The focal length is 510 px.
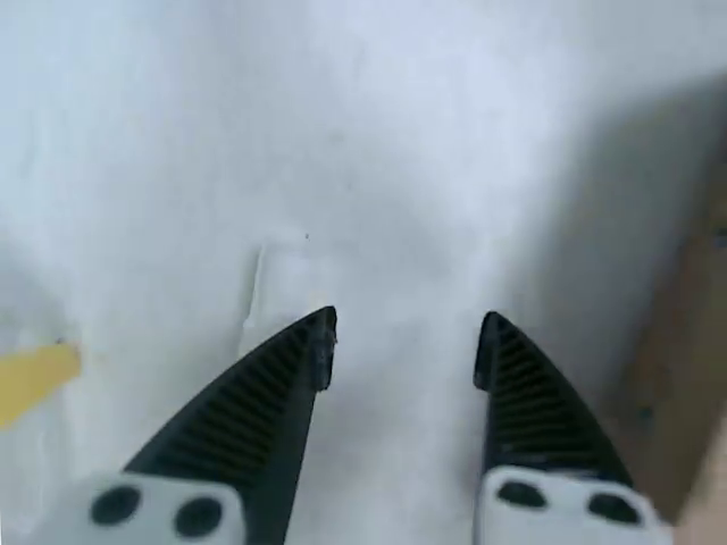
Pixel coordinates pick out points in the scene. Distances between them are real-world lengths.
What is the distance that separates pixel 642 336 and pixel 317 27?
0.143m

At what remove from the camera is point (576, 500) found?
7.6 centimetres

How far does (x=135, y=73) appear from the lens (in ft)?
0.620

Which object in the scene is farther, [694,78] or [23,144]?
[23,144]

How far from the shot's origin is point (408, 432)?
168 millimetres

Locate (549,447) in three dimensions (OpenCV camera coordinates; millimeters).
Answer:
(31, 31, 91)

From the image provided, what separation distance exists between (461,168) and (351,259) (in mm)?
46

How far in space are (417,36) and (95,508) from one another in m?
0.153

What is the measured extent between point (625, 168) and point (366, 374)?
0.102 metres

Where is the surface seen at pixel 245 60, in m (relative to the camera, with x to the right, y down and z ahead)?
(-0.045, -0.074, 0.179)

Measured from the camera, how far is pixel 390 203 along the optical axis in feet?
0.551

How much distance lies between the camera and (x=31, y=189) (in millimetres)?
201

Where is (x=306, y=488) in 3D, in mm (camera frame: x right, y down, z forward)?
(-24, 75, 177)

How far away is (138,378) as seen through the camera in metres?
0.192

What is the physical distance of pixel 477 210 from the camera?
0.161m

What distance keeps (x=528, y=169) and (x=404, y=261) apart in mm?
48

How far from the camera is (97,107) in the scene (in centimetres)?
19.3

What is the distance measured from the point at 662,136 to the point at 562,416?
0.096m

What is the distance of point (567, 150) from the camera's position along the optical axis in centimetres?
15.5
